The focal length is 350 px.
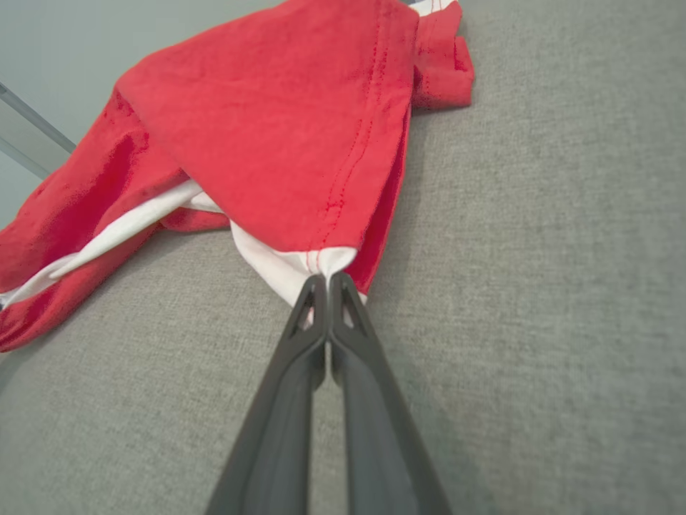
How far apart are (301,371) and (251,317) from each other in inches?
2.96

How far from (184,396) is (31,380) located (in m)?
0.138

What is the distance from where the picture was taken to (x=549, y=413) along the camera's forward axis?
0.088 meters

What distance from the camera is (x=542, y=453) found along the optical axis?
85 millimetres

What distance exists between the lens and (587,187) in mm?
115

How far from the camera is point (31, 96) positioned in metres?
0.862

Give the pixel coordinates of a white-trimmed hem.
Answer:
[326, 267]

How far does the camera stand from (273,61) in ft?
0.513

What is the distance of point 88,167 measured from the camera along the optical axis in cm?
19.3

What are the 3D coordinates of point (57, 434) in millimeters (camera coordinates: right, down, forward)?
(-139, 86, 159)

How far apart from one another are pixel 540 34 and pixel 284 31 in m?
0.121

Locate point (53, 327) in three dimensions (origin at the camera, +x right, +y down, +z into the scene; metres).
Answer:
(-0.185, 0.045, 0.211)

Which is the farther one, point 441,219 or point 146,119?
point 146,119

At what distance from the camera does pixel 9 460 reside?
0.169 m

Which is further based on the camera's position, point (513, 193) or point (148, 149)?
point (148, 149)

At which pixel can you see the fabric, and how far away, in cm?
(287,129), 14.9 cm

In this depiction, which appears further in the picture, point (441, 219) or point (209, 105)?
point (209, 105)

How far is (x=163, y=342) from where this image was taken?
0.157 metres

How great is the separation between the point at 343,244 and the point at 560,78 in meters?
0.113
